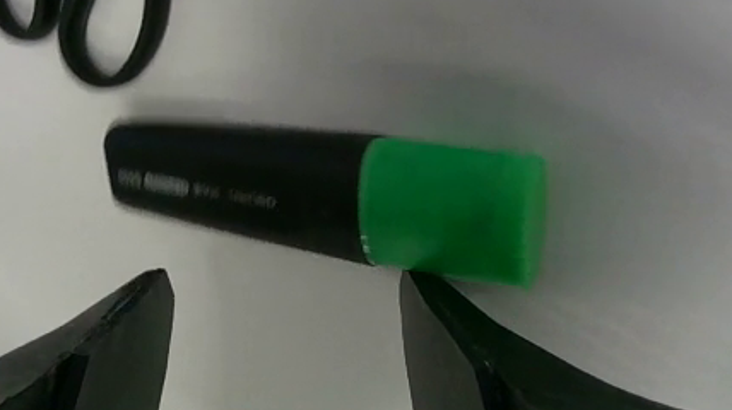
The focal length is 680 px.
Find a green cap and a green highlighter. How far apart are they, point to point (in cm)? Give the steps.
Green cap: pixel (445, 210), depth ≈ 12.2 cm
Green highlighter: pixel (353, 197), depth ≈ 13.1 cm
Gap across the image ≈ 1.6 cm
Depth gap = 13.1 − 12.2 = 0.9 cm
Distance = √(gap across the image² + depth gap²) = √(1.6² + 0.9²) = 1.8 cm
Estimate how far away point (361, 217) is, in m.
0.131
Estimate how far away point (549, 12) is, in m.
0.117
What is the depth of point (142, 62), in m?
0.164
